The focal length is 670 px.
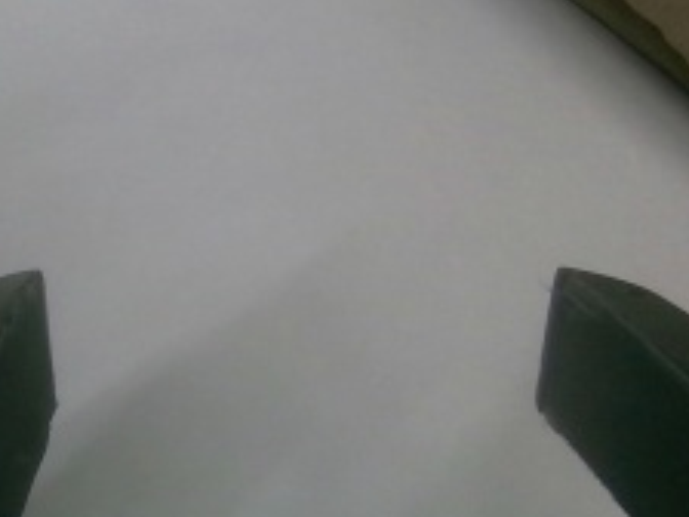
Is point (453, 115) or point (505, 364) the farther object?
point (453, 115)

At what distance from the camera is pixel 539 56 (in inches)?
9.35

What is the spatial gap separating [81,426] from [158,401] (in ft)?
0.052

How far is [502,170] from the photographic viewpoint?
0.201 meters

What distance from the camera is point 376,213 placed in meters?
0.176

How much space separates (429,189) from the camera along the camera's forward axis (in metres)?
0.187

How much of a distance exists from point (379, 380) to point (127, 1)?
128 mm

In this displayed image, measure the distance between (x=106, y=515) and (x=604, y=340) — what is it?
87 mm

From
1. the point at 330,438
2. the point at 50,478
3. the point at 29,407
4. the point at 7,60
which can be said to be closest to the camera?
the point at 29,407

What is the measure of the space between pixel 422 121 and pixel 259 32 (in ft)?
0.180

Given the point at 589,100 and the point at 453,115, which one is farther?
the point at 589,100

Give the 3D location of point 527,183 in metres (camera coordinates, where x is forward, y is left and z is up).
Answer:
(0.201, -0.051, 0.021)

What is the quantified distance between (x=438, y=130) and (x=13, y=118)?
0.117m

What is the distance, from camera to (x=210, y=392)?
0.442ft

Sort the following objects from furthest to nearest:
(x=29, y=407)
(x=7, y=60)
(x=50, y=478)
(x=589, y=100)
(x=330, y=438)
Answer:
(x=589, y=100) > (x=7, y=60) > (x=330, y=438) > (x=50, y=478) > (x=29, y=407)

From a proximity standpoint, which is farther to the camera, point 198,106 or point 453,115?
point 453,115

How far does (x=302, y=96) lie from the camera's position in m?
0.190

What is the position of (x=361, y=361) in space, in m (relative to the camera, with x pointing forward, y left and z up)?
(0.151, -0.003, -0.023)

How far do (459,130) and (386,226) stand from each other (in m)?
0.047

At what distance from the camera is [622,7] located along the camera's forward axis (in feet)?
0.849

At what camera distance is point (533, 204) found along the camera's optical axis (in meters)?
0.198

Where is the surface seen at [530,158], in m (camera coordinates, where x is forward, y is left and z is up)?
(0.208, -0.053, 0.029)

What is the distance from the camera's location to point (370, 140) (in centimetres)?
18.9
